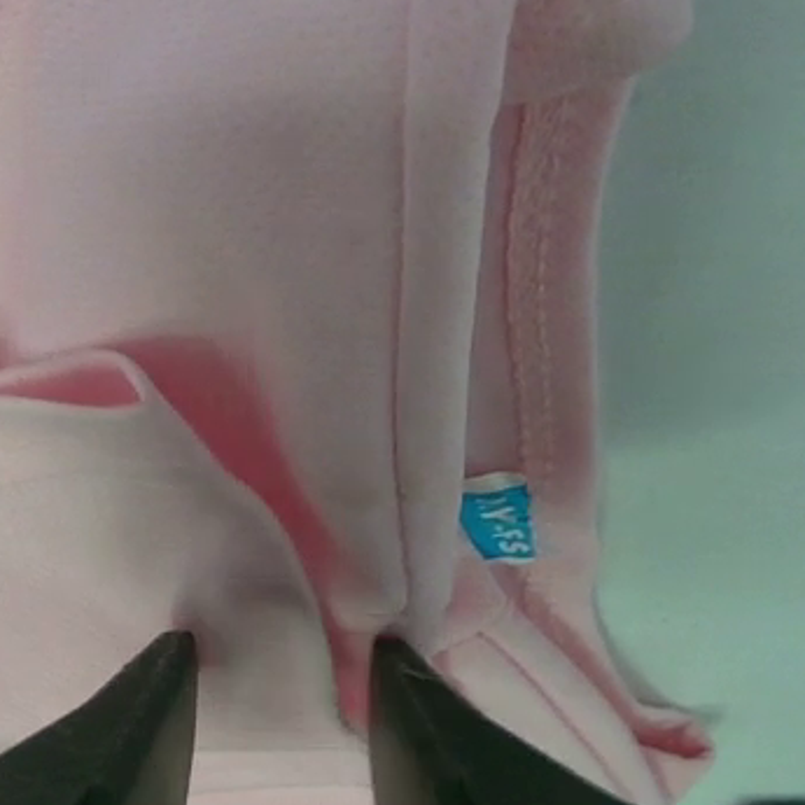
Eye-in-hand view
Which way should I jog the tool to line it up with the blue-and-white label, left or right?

Right.

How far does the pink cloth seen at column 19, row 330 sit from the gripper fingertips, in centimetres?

6.3 cm.

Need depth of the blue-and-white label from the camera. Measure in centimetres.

15.4 cm.

